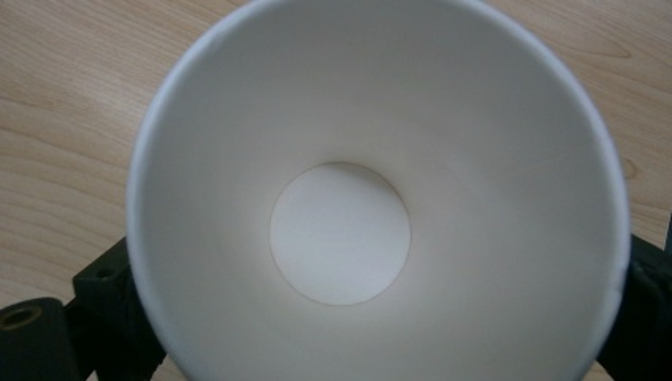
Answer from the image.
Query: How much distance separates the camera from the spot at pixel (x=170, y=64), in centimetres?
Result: Approximately 16.3 centimetres.
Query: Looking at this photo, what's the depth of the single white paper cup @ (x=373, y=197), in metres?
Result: Roughly 0.145 metres.
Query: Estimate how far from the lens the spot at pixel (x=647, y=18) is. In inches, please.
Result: It's about 7.6 inches away.
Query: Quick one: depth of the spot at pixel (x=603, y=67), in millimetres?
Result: Estimated at 183 millimetres.
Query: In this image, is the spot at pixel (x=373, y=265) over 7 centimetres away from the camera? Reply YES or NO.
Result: YES.
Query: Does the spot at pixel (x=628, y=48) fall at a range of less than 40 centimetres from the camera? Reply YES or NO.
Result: YES.
